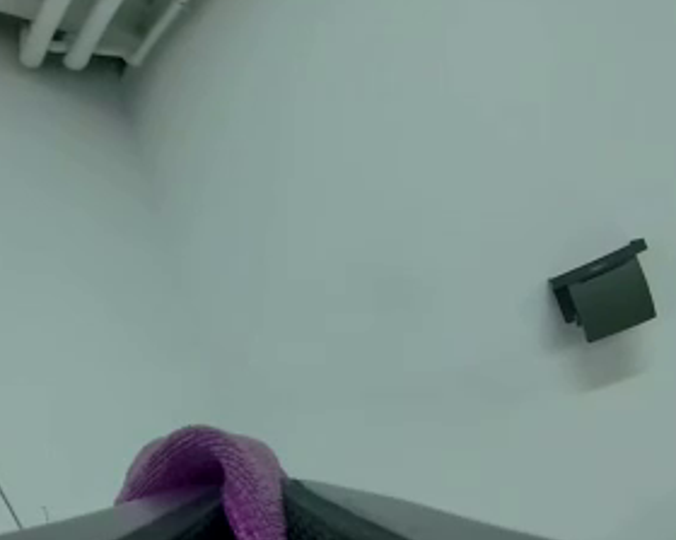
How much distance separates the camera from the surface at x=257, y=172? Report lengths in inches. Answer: 42.9 in, roughly.
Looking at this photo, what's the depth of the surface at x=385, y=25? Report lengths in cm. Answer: Its depth is about 90.0 cm.
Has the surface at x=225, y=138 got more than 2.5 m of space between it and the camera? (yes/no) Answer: no
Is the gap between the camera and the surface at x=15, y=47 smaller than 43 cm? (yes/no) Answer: no
